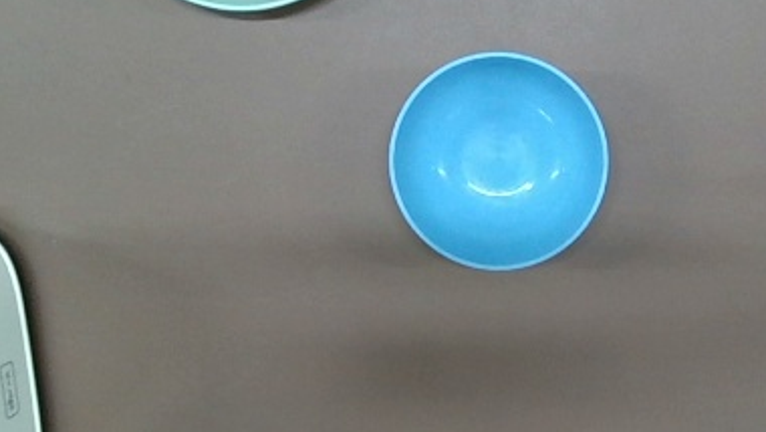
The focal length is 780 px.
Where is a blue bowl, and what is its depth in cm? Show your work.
Location: (500, 152)
Opposite edges: (390, 161), (607, 161)
Size in the image = 607 - 390 = 217 px
Actual size: about 13.8 cm
Distance from the camera = focal length * actual size / size in the image = 780 * 13.8 / 217 = 49.6 cm
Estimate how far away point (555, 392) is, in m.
0.569
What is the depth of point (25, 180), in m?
0.551
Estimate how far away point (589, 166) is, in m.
0.505
